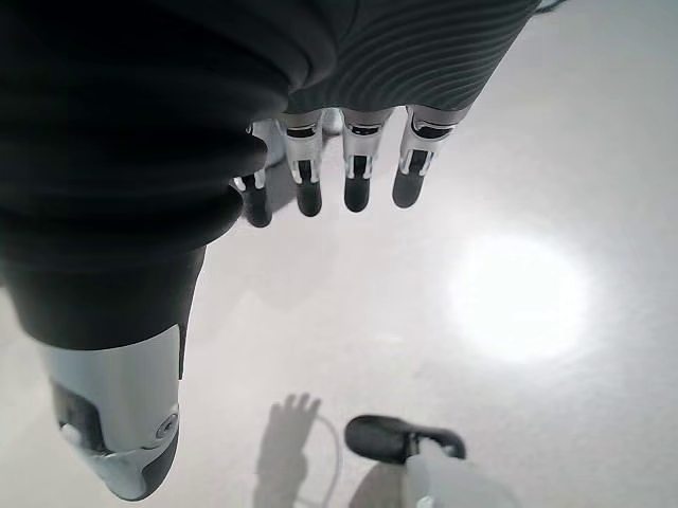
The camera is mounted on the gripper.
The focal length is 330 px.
[request] For this image, determine the depth of the spot at pixel [665, 373]. (in meters)
[reply] 0.389 meters
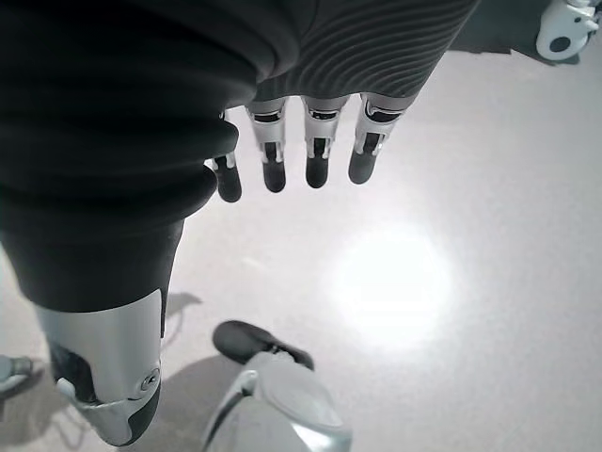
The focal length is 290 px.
[request] For this image, determine the depth of the spot at pixel [550, 177]. (in meters)
[reply] 0.497 meters
